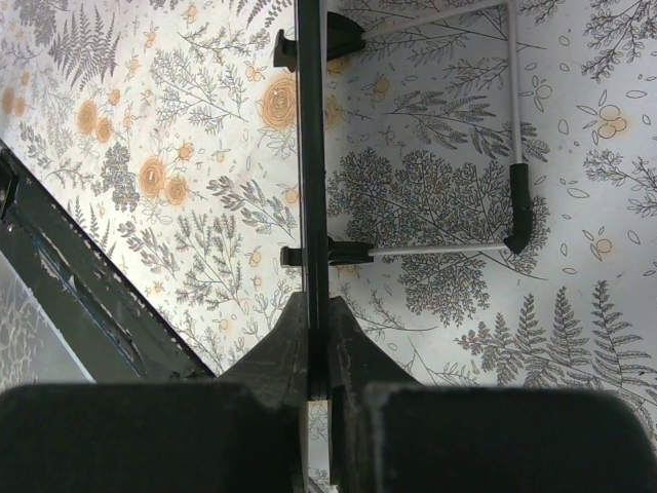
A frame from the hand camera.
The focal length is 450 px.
Query: Give me the depth of point column 357, row 346. In cm, please.
Result: 9.7 cm
Query: Give me the depth of point column 169, row 183. In cm, please.
Result: 43.0 cm
Query: Give me the depth of point column 449, row 108. In cm, please.
Result: 28.7 cm
Query: Give me the depth of point column 347, row 101. In cm, please.
Result: 32.7 cm
Query: Give me the depth of point column 494, row 77. In cm, please.
Result: 27.3 cm
Query: Give me the depth of point column 38, row 45. In cm, please.
Result: 57.7 cm
Query: Checking: how far is point column 590, row 42 from my camera right now, in cm?
Result: 24.6 cm
